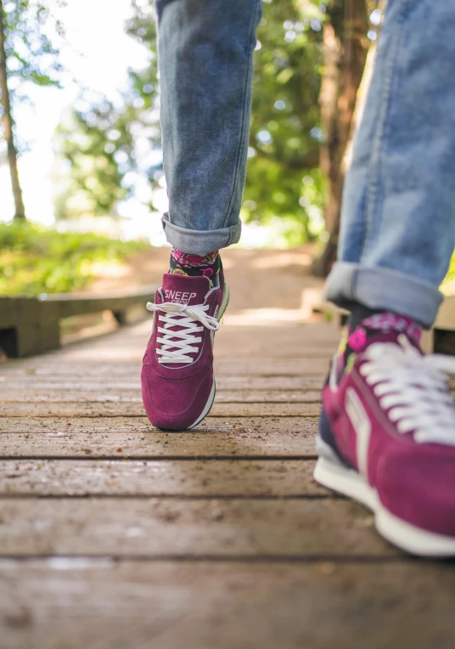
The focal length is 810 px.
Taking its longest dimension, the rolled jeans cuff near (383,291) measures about 13 centimeters.
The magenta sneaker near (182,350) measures 9 centimeters across.
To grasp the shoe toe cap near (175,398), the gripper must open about 10 centimeters.
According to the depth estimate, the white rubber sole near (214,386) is 121 centimeters from the camera.
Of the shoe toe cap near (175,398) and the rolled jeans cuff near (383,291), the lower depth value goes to the rolled jeans cuff.
